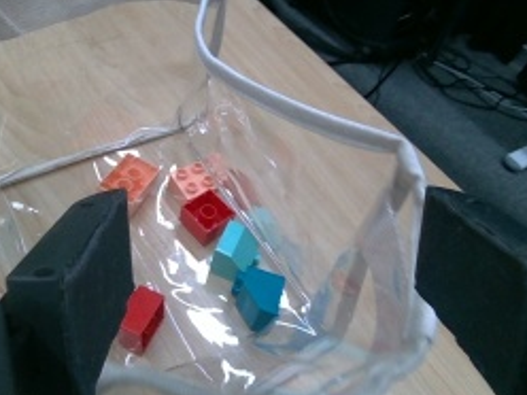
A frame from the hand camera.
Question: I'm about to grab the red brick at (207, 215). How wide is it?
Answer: 3.7cm.

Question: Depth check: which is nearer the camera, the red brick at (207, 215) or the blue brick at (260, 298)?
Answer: The blue brick.

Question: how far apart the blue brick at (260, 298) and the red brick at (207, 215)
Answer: 8.7cm.

